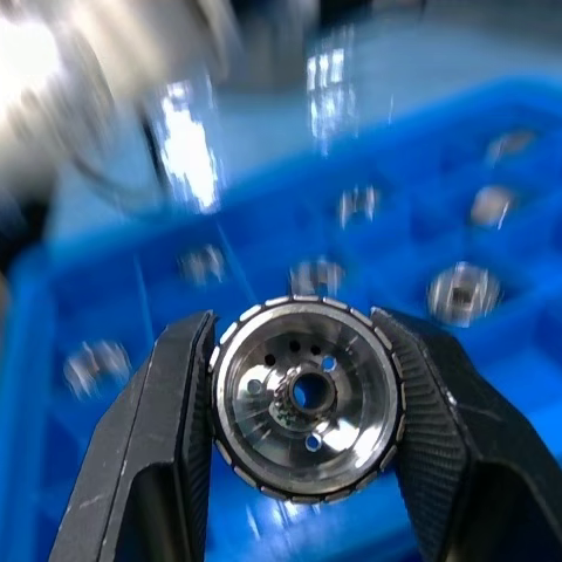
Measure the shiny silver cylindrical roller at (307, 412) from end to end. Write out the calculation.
Actual size ≈ 3.5 cm
Opposite edges: (303, 297), (311, 501)
Size in the image = sqrt((311 - 303)^2 + (501 - 297)^2) = 204 px
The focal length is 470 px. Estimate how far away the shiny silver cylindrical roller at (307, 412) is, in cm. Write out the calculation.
Distance from the camera = focal length * actual size / size in the image = 470 * 3.5 / 204 = 8.1 cm
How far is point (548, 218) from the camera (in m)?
0.22
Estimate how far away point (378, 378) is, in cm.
8.0
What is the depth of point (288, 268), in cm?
25.5
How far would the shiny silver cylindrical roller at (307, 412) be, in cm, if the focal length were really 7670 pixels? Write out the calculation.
Distance from the camera = focal length * actual size / size in the image = 7670 * 3.5 / 204 = 131.6 cm
